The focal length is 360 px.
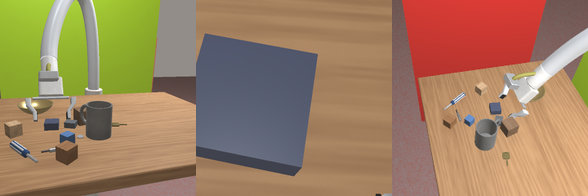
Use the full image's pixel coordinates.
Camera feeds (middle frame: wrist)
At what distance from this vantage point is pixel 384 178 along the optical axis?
13.4 cm

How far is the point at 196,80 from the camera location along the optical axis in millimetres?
115

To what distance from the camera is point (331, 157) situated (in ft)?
0.440

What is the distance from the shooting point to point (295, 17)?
5.98 inches

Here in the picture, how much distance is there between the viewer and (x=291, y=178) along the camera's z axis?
0.130 m

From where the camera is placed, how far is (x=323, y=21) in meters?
0.153
